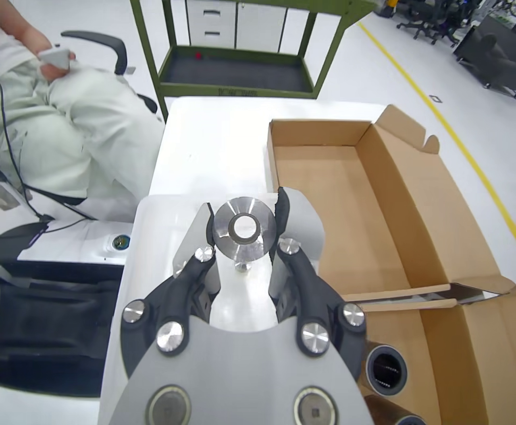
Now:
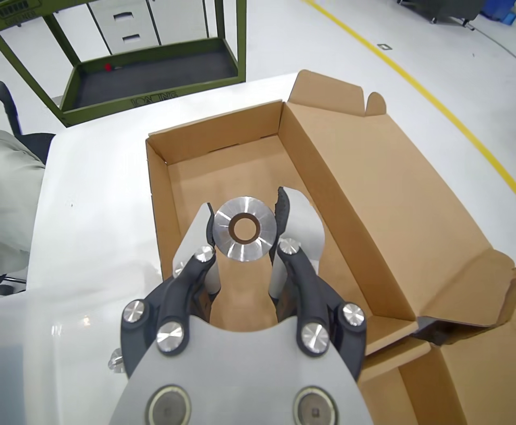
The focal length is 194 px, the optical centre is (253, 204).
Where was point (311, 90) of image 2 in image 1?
[393, 120]
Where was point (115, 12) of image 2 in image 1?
[206, 8]
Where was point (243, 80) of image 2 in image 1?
[315, 97]
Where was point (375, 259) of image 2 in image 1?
[425, 243]
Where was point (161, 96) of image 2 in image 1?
[243, 93]
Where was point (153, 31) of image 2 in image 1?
[233, 33]
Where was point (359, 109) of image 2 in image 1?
[419, 145]
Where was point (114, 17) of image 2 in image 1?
[204, 12]
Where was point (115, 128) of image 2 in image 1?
[227, 108]
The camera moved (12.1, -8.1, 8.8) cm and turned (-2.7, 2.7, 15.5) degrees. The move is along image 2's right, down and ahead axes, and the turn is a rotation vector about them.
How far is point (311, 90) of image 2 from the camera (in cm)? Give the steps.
Match in image 1: (393, 120)
Lens distortion: too large to triangulate
Depth ≈ 30.0 cm
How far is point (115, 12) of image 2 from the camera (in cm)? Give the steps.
Match in image 1: (206, 8)
Lens distortion: too large to triangulate
Depth ≈ 114.1 cm
